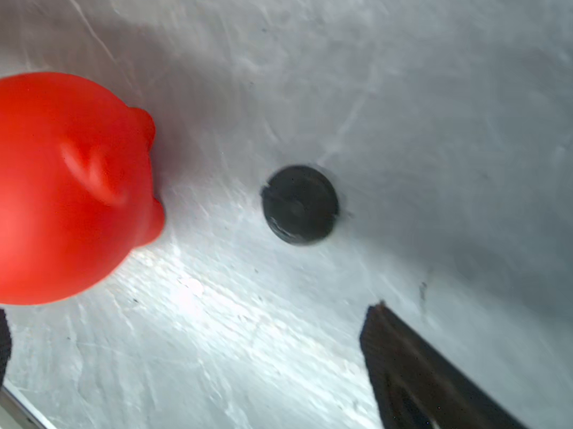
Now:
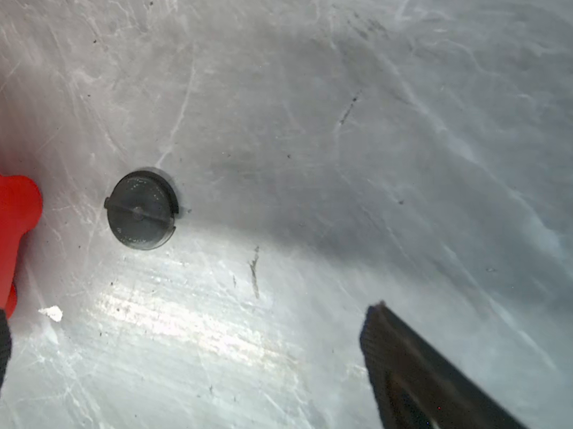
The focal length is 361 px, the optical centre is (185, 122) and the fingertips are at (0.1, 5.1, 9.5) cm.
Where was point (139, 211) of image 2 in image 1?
[298, 206]
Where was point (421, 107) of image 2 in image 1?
out of view
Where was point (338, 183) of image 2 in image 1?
[551, 217]
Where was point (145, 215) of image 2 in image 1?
[304, 211]
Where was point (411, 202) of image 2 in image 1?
out of view
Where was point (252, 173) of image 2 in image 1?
[434, 188]
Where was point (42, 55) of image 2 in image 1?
[209, 40]
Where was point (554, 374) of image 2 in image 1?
out of view
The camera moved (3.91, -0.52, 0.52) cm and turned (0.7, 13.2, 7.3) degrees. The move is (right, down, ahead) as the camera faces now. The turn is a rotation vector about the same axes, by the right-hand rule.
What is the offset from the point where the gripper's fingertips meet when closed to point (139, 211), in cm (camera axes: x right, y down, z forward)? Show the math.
Same point in image 1: (298, 206)
Lens distortion: small
Corrected for the turn = (298, 206) rotated by (-0.7, -13.2, -7.3) degrees = (221, 197)
Disparity in x = 221 - 139 = 82 px
Pixels from centre = 221 - 185 = 36 px
Depth = (focal length × move right - pixels from centre × move ahead) / disparity = (361 × 3.91 - 36 × 0.52) / 82 = (1411.51 - 18.72) / 82 = 1392.79 / 82 = 17.0 cm
Right of the camera ≈ -2.2 cm
Down from the camera ≈ 3.9 cm
Offset = (right, down, depth) - fingertips = (-2.2, 3.9, 17.0) - (0.1, 5.1, 9.5) = (-2.3, -1.2, 7.5) cm
Between the fingers? no
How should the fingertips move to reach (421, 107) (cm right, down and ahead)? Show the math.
Same point in image 1: out of view, so can't triangulate
Depth by eye ≈ 15.0 cm
Right of the camera = (x - centre x) × depth / focal length = (421 - 185) × 15.0 / 361 = 9.8 cm
Down from the camera = (y - centre y) × depth / focal length = (107 - 122) × 15.0 / 361 = -0.6 cm
Offset = (right, down, depth) - fingertips = (9.8, -0.6, 15.0) - (0.1, 5.1, 9.5) = (9.7, -5.7, 5.5) cm
Between the fingers? no
